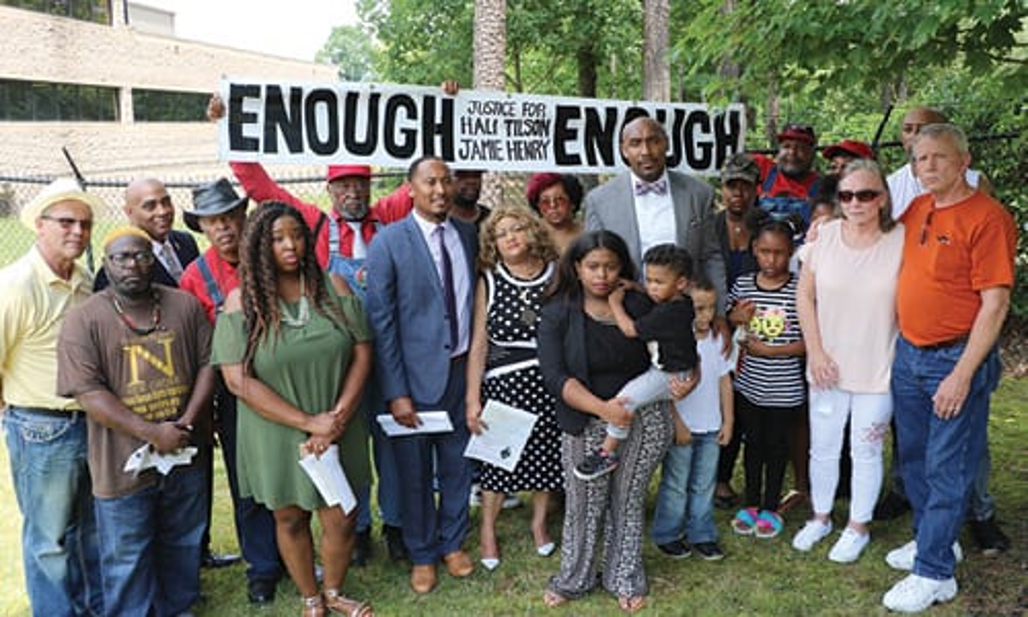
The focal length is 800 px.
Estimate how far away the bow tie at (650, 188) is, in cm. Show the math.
Edge pixels: (634, 188), (666, 186)
Physical span ≈ 17.7 cm
Span in pixels = √((666 − 634)² + (188 − 186)²) = 32 px
Depth = focal length × physical span / span in pixels = 800 × 17.7 / 32 = 442.5 cm
